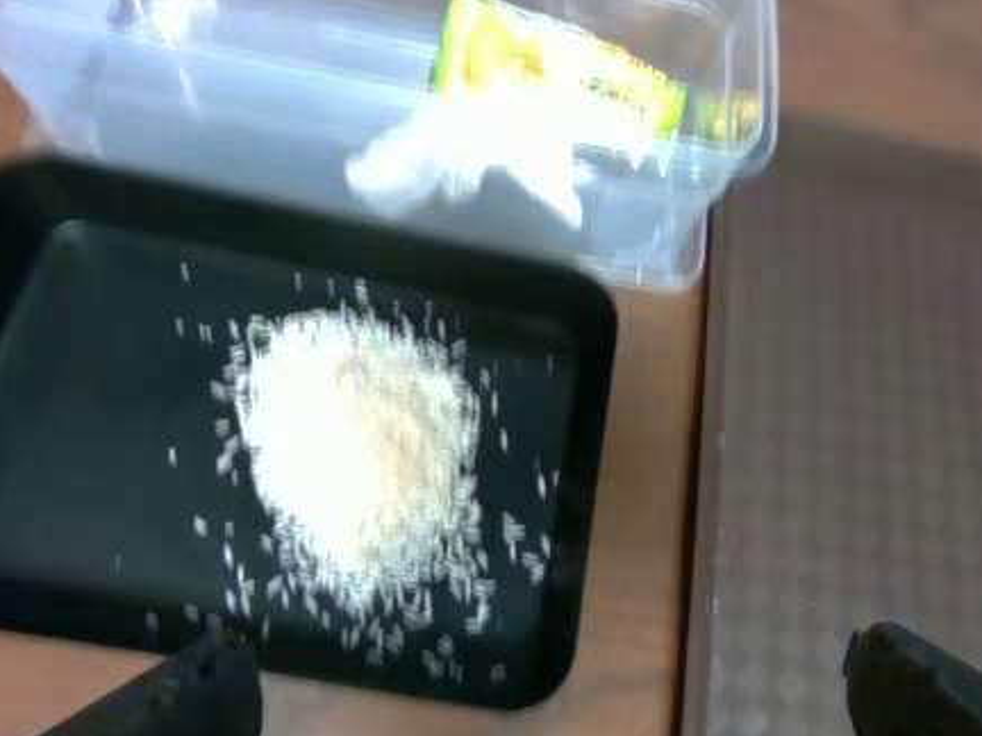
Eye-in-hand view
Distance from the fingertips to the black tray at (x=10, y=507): 29.1cm.
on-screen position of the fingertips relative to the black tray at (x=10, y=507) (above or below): Below.
